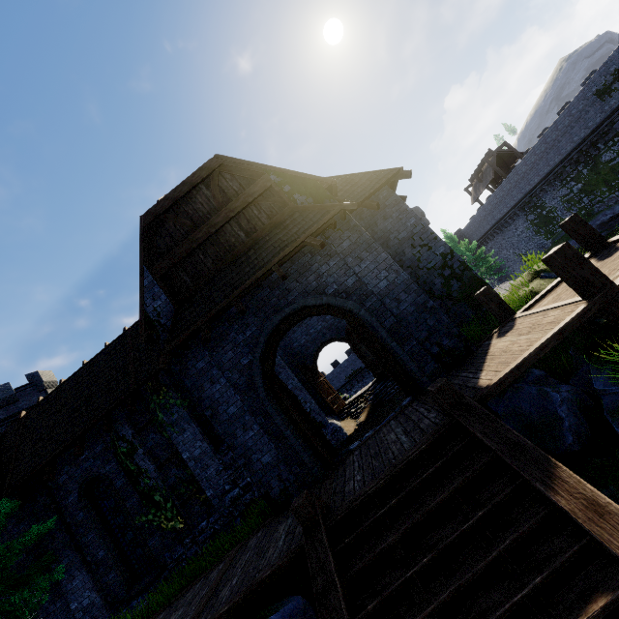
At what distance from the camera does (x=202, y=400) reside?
26.9ft

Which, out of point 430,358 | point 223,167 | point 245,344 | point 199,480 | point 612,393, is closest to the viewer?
point 612,393

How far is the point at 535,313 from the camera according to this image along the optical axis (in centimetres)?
670

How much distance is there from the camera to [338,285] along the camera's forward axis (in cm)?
828

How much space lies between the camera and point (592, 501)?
3.05m

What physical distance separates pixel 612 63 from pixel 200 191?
89.2ft

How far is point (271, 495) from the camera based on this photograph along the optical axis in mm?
7574

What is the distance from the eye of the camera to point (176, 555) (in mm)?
10234

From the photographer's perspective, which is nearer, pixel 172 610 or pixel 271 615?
pixel 271 615

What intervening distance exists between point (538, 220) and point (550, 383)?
117 ft

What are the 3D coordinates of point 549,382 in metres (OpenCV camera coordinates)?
(4.26, 1.29, 5.48)

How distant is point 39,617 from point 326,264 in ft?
51.3

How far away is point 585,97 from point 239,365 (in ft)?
98.6

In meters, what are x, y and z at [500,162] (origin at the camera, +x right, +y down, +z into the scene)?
(21.93, -16.82, 35.53)

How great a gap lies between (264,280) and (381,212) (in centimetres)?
575

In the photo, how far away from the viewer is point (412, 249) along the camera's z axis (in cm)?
1123

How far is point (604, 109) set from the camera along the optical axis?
21328mm

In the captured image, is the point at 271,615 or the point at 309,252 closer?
the point at 271,615

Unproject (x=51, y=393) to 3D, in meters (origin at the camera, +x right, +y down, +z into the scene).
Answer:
(-11.44, 3.71, 13.73)

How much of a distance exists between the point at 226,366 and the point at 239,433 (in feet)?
5.77

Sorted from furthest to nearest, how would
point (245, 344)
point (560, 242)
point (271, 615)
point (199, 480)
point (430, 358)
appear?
point (560, 242) > point (199, 480) > point (245, 344) > point (430, 358) > point (271, 615)

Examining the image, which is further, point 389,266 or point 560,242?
point 560,242

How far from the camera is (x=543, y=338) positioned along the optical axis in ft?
16.6
